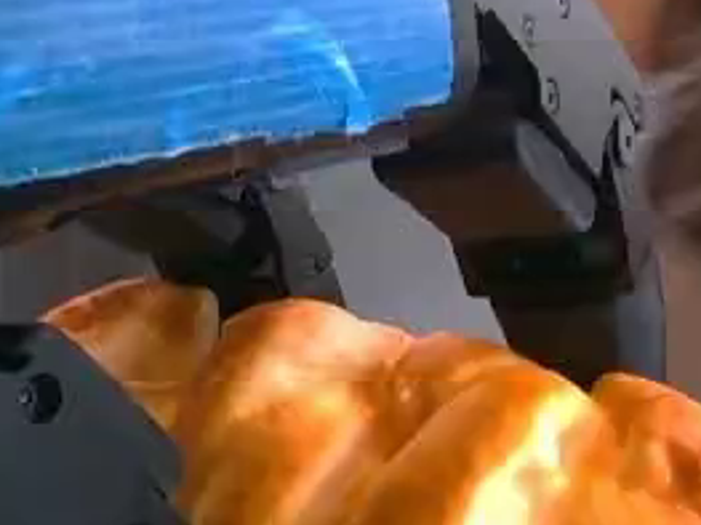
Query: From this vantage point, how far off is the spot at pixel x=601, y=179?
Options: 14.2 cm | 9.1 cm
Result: 14.2 cm
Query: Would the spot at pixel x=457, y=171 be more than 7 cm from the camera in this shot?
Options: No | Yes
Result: Yes
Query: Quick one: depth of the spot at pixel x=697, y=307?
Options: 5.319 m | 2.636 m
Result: 2.636 m
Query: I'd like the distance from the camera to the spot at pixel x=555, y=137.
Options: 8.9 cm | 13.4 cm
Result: 13.4 cm
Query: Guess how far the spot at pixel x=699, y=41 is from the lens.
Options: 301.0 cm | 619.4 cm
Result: 301.0 cm
